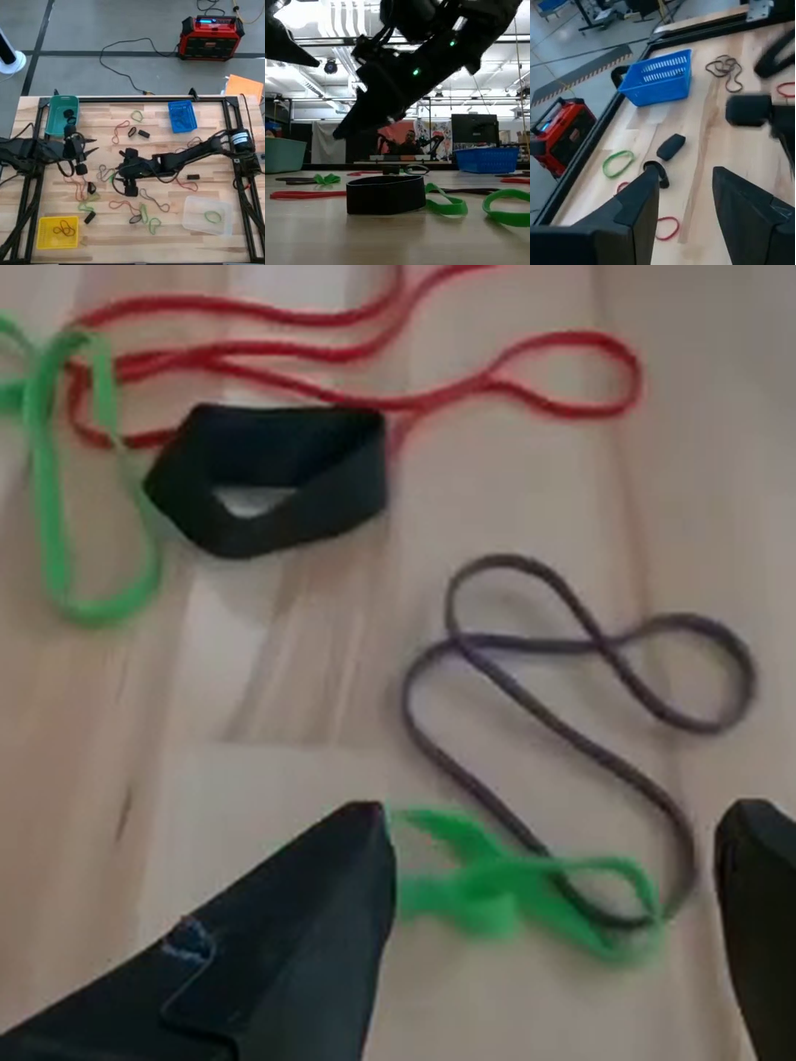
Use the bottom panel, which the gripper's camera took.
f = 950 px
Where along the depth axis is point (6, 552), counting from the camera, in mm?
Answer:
208 mm.
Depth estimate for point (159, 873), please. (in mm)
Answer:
171 mm.
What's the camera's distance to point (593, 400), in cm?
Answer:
24.6 cm.
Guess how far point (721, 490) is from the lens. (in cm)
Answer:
23.2 cm.
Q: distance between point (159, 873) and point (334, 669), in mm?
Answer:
53 mm.
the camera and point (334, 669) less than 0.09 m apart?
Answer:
No.
